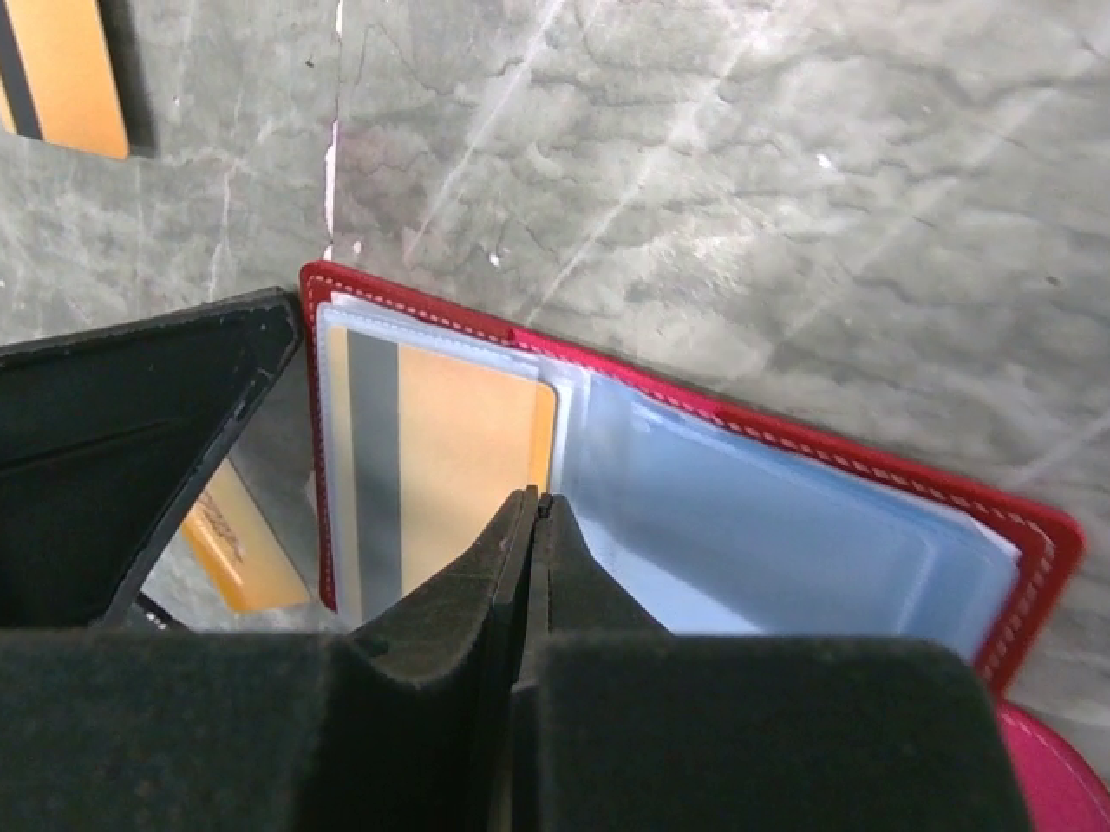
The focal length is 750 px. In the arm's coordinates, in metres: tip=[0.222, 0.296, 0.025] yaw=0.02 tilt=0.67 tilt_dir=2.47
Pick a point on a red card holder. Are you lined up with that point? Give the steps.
Red card holder: at (1041, 529)
Spot straight below the gripper: (574, 475)
Offset right in the picture ≈ 0.083 m
Offset up in the picture ≈ 0.016 m, after correcting for the viewing angle (in raw pixels, the point is below the landing spot)
Picture right, in the arm's axes = (cos(yaw), sin(yaw)) = (cos(0.02), sin(0.02)) = (1.000, 0.020)
Picture up, in the arm's axes = (-sin(yaw), cos(yaw)) = (-0.020, 1.000)
Move = offset right × picture right + offset up × picture up = 0.083 × (1.000, 0.020) + 0.016 × (-0.020, 1.000) = (0.083, 0.018) m
New position = tip + move = (0.222, 0.296) + (0.083, 0.018) = (0.305, 0.314) m
Distance to move = √(0.083² + 0.018²) = 0.085 m
Lined up (within 0.02 m)? 0.085 ≥ 0.02, so no
